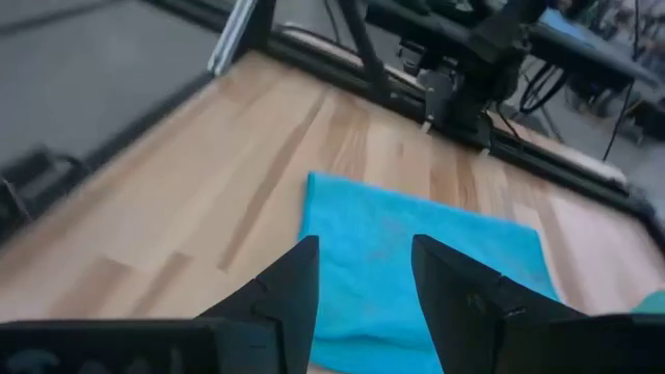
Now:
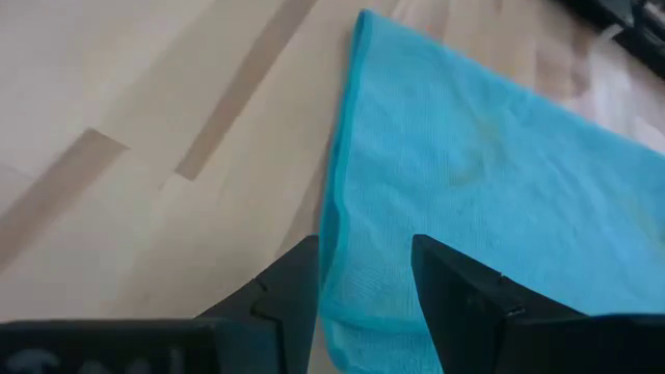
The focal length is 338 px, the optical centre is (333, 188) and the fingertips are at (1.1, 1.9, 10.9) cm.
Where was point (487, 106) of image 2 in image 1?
[392, 212]
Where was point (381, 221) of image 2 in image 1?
[329, 283]
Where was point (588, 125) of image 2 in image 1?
[468, 212]
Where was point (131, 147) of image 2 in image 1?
[195, 256]
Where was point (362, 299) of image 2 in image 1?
[322, 325]
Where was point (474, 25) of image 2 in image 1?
[383, 166]
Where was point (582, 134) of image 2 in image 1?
[463, 218]
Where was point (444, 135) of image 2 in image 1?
[364, 232]
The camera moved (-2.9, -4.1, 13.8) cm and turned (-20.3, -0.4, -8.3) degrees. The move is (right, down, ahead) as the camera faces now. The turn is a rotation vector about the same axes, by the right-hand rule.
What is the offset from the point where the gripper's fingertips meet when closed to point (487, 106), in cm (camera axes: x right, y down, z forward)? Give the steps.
In image 1: (392, 212)
Lens distortion: small
Without the rotation = (392, 212) rotated by (20.3, 0.4, 8.3) degrees = (401, 99)
Parallax in x = 401 - 487 = -86 px
Pixels from centre = 401 - 333 = 68 px
Depth = (focal length * move right - pixels from centre * move ahead) / parallax = (338 * (-2.9) - 68 * 13.8) / (-86) = (-980.2 - 938.4) / (-86) = -1918.6 / (-86) = 22.3 cm
Right of the camera ≈ 10.3 cm
Down from the camera ≈ -5.5 cm
From the fingertips = (right, down, depth) - fingertips = (10.3, -5.5, 22.3) - (1.1, 1.9, 10.9) = (9.2, -7.4, 11.4) cm
Between the fingers? no
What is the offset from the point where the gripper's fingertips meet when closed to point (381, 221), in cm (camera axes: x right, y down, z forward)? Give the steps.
In image 1: (329, 283)
Lens distortion: small
Without the rotation = (329, 283) rotated by (20.3, 0.4, 8.3) degrees = (327, 160)
Parallax in y = 160 - 221 = -61 px
Pixels from centre = 160 - 188 = -28 px
Depth = (focal length * move down - pixels from centre * move ahead) / parallax = (338 * (-4.1) - (-28) * 13.8) / (-61) = (-1385.8 - (-386.4)) / (-61) = -999.4 / (-61) = 16.4 cm
Right of the camera = (x - centre x) * depth / focal length = (381 - 333) * 16.4 / 338 = 2.3 cm
Down from the camera = (y - centre y) * depth / focal length = (221 - 188) * 16.4 / 338 = 1.6 cm
From the fingertips = (right, down, depth) - fingertips = (2.3, 1.6, 16.4) - (1.1, 1.9, 10.9) = (1.2, -0.3, 5.5) cm
Between the fingers? no
